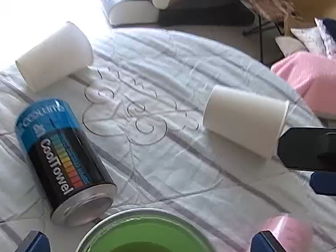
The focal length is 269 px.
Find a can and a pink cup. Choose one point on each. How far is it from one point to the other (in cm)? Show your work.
Can: pixel (64, 160), depth ~ 21.1 cm
Pink cup: pixel (294, 236), depth ~ 19.9 cm
Difference across the image ~ 20.5 cm
Depth difference = 21.1 - 19.9 = 1.2 cm
Distance = sqrt(difference across the image**2 + depth difference**2) = sqrt(20.5**2 + 1.2**2) = 20.5 cm
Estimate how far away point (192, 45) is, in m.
0.409
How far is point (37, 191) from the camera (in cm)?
25.7
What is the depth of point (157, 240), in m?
0.130
